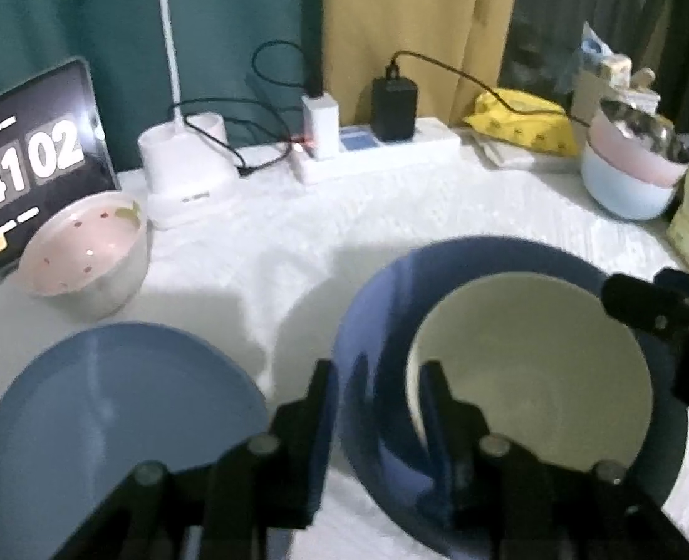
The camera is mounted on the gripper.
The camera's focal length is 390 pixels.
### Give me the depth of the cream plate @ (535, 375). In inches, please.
7.0 inches.

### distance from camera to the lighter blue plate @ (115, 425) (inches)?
7.5 inches.

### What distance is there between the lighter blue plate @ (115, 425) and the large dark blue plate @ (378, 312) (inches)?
6.7 inches.

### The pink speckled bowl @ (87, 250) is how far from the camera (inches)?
11.4 inches.

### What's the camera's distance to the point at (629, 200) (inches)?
11.7 inches.

